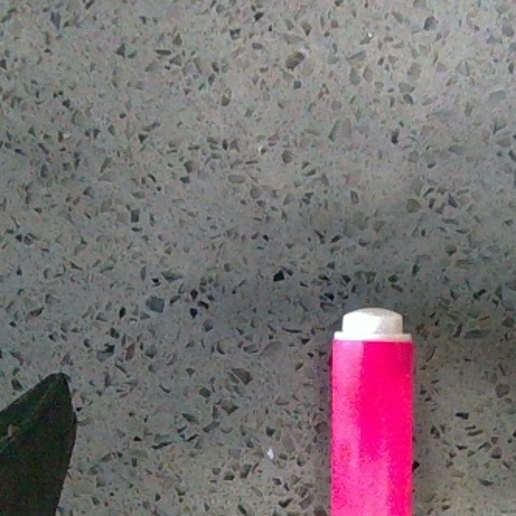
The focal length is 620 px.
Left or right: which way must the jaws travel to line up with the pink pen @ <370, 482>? right
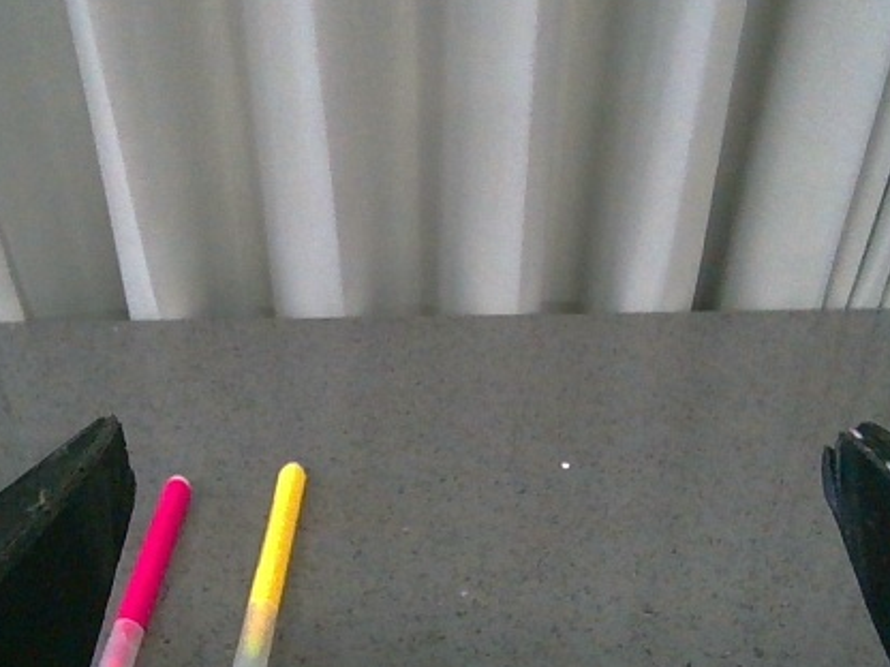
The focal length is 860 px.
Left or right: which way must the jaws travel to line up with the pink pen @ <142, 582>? left
